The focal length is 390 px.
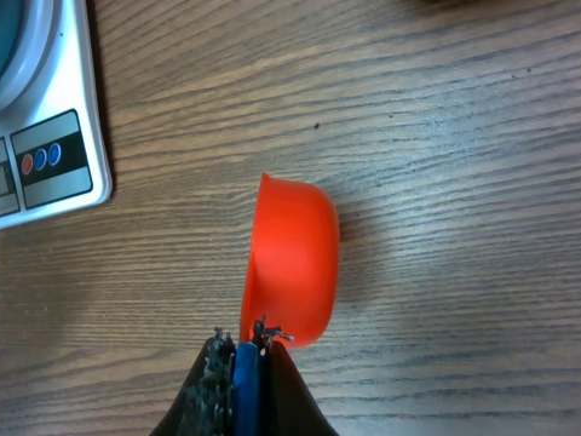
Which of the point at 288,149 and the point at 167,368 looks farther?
the point at 167,368

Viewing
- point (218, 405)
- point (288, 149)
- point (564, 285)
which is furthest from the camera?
point (288, 149)

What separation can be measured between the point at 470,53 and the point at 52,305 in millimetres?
309

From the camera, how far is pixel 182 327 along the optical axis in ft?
0.785

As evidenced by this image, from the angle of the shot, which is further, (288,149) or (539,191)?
(288,149)

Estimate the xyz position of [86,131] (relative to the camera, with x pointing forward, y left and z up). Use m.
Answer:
(0.242, 0.131, 0.056)

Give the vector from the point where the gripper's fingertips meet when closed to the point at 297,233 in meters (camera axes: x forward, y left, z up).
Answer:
(0.027, -0.010, 0.030)

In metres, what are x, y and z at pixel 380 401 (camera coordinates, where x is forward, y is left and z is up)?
(0.200, -0.044, -0.091)

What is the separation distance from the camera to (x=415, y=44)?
0.647 feet

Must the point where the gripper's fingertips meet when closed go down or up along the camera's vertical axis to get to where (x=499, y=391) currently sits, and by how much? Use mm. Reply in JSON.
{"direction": "down", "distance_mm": 44}

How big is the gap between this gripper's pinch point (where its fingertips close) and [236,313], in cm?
13.6

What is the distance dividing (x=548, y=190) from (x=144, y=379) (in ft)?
0.810

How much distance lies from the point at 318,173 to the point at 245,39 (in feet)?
0.303

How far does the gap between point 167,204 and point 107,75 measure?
0.344ft

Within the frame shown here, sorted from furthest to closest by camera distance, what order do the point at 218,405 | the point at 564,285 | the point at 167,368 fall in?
the point at 167,368 > the point at 564,285 > the point at 218,405

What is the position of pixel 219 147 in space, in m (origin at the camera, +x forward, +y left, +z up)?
(0.232, 0.043, 0.042)

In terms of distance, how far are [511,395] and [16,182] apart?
12.79 inches

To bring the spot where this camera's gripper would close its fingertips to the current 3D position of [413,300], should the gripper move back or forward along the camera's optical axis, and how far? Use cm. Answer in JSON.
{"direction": "forward", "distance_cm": 10.1}

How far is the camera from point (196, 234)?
0.776 ft

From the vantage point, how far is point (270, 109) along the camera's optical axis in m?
0.222

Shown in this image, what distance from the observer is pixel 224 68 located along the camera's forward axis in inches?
9.13

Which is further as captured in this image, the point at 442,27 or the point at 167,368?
the point at 167,368

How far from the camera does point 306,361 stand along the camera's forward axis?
0.213 m

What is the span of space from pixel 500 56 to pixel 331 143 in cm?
8.5

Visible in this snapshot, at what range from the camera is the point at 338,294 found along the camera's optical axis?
0.208 meters

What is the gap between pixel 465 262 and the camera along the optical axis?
189 millimetres

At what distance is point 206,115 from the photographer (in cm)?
23.6
